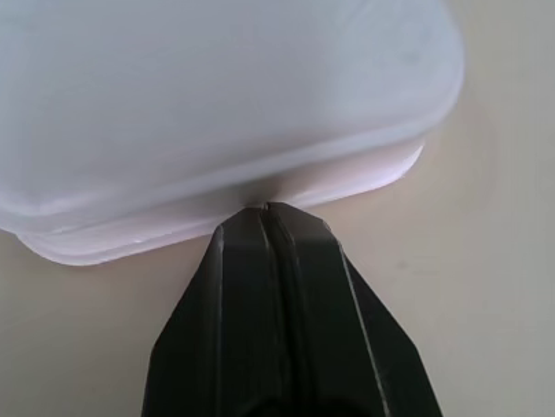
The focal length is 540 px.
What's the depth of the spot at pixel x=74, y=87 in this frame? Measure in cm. 8.5 cm.
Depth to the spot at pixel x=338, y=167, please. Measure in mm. 93 mm.
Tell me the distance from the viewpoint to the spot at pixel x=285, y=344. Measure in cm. 6.1 cm.
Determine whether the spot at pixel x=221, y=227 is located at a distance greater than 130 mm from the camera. Nope.
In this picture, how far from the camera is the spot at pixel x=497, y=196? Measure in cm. 10.9 cm.
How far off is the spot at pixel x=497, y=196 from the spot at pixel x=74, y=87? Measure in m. 0.081 m.
